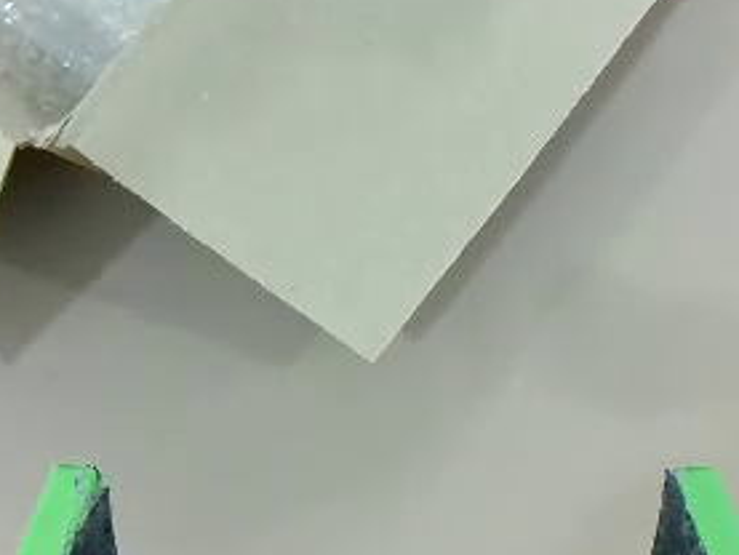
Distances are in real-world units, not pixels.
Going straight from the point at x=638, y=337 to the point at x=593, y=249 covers 3.8 cm.
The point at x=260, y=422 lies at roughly 36.7 cm from the camera.
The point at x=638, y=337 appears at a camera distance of 36.2 cm.
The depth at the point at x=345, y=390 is 36.6 cm.
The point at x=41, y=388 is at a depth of 36.9 cm.
